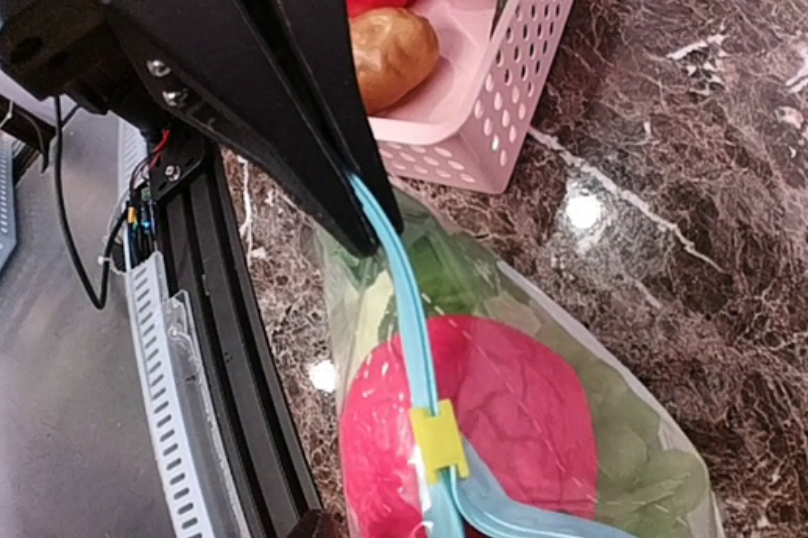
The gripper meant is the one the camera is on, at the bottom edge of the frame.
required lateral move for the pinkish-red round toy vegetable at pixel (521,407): right
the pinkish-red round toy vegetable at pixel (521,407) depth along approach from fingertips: 2.1 centimeters
